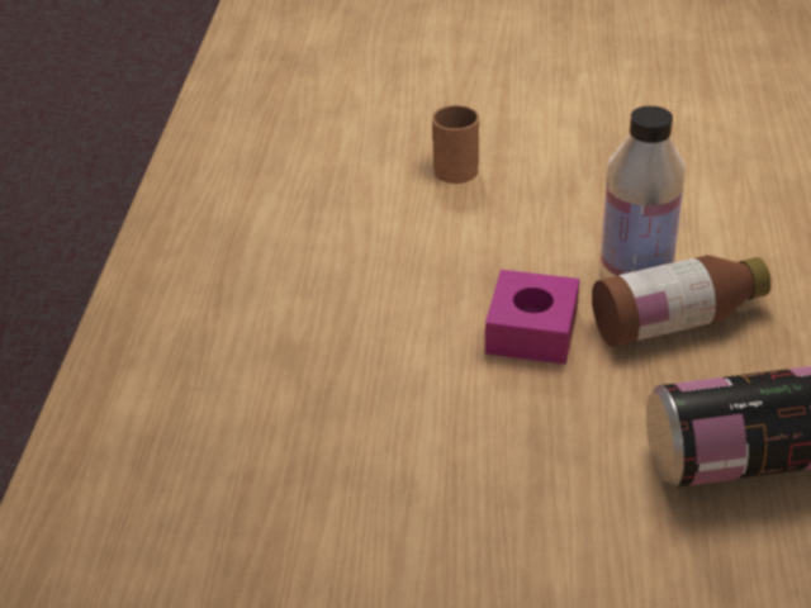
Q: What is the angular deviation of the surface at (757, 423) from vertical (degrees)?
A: Approx. 48°.
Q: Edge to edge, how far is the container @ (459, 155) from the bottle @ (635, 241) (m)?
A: Approx. 0.154 m.
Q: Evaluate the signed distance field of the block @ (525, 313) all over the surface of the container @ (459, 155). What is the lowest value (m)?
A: Approx. 0.160 m.
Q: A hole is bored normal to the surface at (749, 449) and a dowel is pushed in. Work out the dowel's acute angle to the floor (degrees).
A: Approx. 21°.
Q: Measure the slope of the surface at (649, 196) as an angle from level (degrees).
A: Approx. 90°.
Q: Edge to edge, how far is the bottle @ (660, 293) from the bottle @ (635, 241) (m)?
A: Approx. 0.010 m.
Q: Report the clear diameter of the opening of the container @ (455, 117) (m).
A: Approx. 0.037 m.
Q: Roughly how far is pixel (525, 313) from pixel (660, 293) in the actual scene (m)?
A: Approx. 0.098 m.
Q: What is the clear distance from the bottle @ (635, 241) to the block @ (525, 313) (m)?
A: Approx. 0.037 m.
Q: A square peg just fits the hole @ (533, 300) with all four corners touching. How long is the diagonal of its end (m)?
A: Approx. 0.030 m.
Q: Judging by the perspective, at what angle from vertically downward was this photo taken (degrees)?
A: Approx. 50°.
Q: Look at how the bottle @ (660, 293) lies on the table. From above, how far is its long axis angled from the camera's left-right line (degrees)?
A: Approx. 18°.
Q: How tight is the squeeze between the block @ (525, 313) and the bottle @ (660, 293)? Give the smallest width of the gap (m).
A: Approx. 0.010 m.
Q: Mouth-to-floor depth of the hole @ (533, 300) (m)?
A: Approx. 0.019 m.
